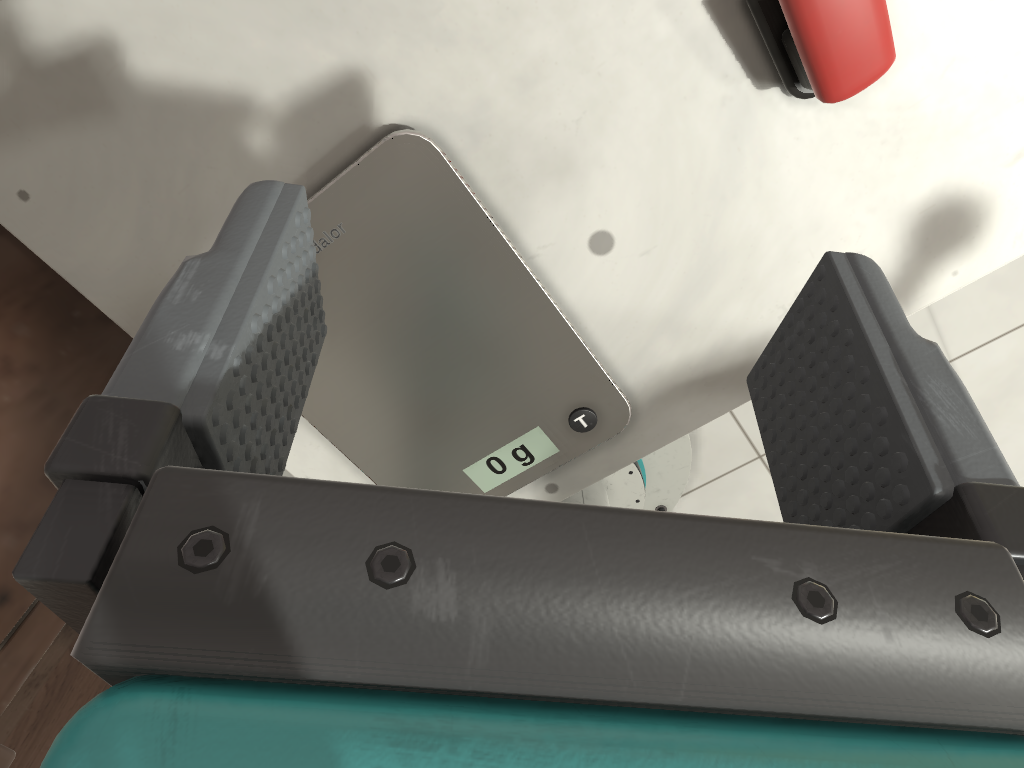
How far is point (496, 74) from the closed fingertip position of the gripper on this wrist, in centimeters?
22.5

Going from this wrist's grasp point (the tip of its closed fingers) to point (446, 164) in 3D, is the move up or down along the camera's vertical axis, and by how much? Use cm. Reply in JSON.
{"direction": "up", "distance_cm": 9.0}

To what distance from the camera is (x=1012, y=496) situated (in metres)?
0.084

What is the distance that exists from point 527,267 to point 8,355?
316 millimetres

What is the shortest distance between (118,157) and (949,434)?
1.243 feet

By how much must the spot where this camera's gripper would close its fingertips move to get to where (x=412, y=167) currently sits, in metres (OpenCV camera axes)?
(-0.058, -0.089, 0.186)

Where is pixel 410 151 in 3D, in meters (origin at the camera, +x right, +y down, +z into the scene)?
(-0.050, -0.114, 0.312)

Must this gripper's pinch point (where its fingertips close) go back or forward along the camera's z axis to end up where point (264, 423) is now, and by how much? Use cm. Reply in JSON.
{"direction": "back", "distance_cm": 2.7}

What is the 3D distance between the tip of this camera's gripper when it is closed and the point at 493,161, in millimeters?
226

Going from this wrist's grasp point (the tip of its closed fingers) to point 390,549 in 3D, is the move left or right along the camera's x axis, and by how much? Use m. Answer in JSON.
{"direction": "left", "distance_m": 0.021}

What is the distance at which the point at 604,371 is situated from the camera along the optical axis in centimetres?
37.8

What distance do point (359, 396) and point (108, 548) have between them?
1.058 ft

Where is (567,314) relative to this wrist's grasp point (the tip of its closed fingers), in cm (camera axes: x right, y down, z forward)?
(2.4, -2.3, 24.8)

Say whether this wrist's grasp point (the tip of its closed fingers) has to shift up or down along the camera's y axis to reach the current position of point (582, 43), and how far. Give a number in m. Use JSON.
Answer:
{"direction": "up", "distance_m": 0.144}

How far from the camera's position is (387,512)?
0.066 m

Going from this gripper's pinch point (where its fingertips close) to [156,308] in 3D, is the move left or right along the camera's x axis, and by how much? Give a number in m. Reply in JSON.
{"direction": "left", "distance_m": 0.058}

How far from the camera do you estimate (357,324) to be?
36.1 centimetres

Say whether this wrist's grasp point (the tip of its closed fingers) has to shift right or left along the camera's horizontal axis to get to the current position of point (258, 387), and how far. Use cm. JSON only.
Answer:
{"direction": "left", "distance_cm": 4.8}

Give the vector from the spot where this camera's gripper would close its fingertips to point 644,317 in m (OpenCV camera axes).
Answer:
(0.070, -0.021, 0.250)

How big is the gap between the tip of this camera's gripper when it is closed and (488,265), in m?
0.219
